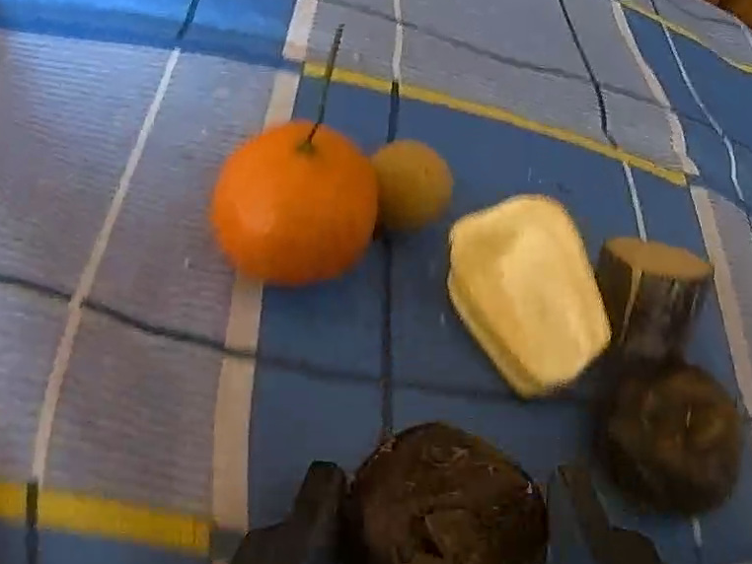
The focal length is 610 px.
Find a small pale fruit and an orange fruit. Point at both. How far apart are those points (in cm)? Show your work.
Small pale fruit: pixel (413, 176), depth: about 16.2 cm
Orange fruit: pixel (292, 212), depth: about 13.0 cm
Offset across the image: about 2.9 cm
Depth offset = 16.2 - 13.0 = 3.2 cm
Straight-line distance = sqrt(offset across the image^2 + depth offset^2) = sqrt(2.9^2 + 3.2^2) = 4.3 cm
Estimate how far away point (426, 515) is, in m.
0.11
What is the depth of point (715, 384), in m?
0.16
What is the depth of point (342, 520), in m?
0.11
